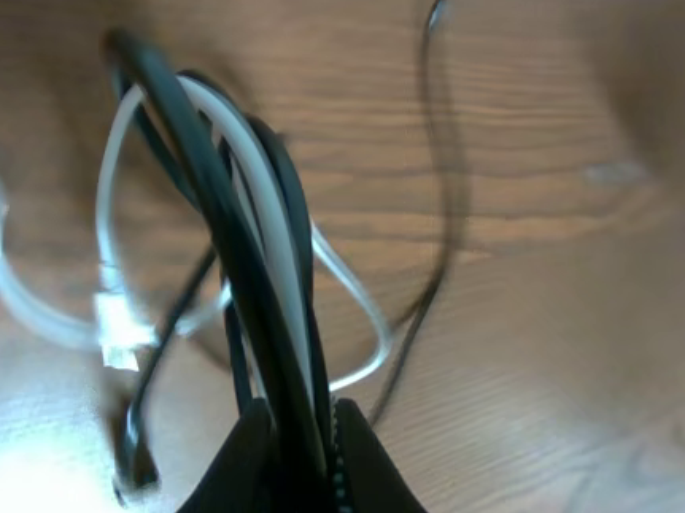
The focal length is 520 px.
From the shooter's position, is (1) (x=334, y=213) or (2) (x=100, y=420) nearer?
(2) (x=100, y=420)

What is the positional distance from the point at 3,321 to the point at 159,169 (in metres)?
0.079

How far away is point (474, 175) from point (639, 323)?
0.739ft

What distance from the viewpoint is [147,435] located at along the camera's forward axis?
207 mm

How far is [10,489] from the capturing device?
0.589ft

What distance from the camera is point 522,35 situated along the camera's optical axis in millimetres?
318

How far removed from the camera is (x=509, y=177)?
0.321 meters

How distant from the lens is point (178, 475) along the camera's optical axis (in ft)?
0.710

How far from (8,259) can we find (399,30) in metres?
0.208

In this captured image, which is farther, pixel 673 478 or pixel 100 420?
pixel 673 478

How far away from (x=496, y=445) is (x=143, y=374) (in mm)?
234

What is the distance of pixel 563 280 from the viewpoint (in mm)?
363

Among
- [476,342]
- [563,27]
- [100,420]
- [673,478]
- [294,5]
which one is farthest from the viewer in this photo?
[673,478]

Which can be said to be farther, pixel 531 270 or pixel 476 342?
pixel 531 270

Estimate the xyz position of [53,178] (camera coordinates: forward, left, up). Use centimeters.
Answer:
(17.9, 10.5, 2.8)

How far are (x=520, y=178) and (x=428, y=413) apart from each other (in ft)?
0.504

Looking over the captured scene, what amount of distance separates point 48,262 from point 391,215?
0.532 ft

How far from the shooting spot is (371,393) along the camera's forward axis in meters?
0.274

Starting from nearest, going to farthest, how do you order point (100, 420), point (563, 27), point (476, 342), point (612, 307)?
1. point (100, 420)
2. point (476, 342)
3. point (563, 27)
4. point (612, 307)

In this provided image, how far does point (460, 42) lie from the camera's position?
28.8 cm

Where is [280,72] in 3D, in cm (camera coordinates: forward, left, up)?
(22.7, 2.8, 8.2)

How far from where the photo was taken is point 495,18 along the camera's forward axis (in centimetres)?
30.3

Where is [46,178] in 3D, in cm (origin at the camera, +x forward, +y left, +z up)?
(17.7, 10.6, 2.8)
